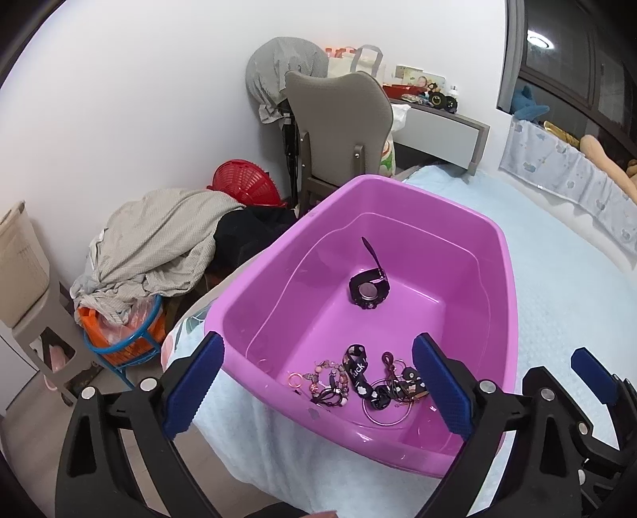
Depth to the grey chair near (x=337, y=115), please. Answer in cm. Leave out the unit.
71.7
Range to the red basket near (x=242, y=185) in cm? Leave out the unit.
95.0
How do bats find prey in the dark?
Many bats use echolocation, listening for the echoes of their own calls.
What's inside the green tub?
The tub is purple; it holds jewellery-like accessories.
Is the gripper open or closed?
It's open.
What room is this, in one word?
Bedroom
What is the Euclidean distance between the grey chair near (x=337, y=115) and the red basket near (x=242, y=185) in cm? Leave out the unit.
48.4
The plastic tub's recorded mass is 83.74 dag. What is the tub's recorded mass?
The tub's recorded mass is 83.74 dag.
